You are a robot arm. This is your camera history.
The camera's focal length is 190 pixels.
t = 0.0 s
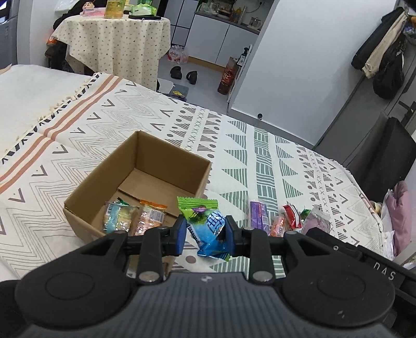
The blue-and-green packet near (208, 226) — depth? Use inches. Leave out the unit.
5
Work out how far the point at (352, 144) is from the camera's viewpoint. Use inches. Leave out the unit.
46
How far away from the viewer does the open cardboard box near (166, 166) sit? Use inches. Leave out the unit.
14
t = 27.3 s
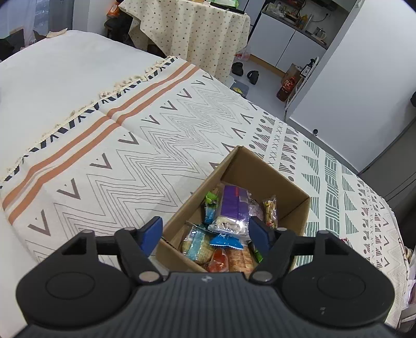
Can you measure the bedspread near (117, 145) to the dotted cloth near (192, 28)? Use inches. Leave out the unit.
22
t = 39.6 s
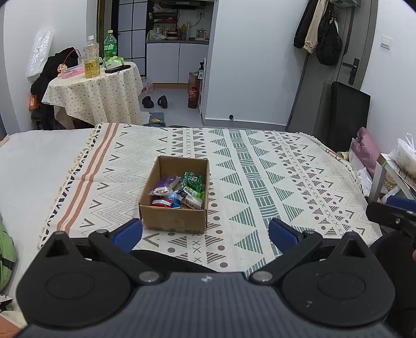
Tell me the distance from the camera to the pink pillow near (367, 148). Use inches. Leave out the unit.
28
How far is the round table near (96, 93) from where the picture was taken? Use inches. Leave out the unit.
32
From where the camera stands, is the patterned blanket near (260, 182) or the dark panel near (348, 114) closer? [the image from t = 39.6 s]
patterned blanket
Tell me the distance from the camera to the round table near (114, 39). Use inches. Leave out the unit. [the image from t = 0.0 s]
23
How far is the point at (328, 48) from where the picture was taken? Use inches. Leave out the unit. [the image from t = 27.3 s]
42
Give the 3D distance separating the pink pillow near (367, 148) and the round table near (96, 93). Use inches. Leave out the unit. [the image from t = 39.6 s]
54
